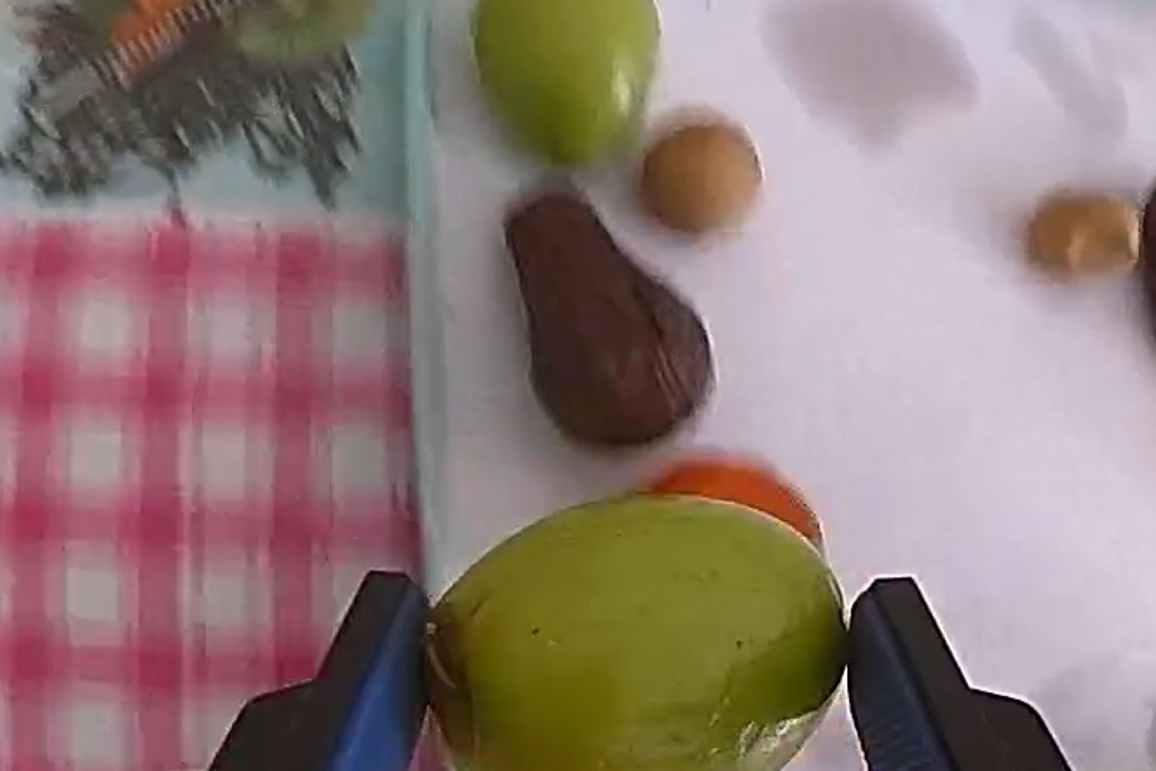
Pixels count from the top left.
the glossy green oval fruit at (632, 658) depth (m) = 0.102
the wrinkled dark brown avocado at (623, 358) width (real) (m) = 0.028
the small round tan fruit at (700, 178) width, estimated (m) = 0.025
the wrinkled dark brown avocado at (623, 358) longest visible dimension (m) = 0.048
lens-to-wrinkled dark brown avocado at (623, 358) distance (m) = 0.185
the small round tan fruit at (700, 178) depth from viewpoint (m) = 0.211
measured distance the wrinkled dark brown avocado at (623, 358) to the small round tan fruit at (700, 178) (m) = 0.046
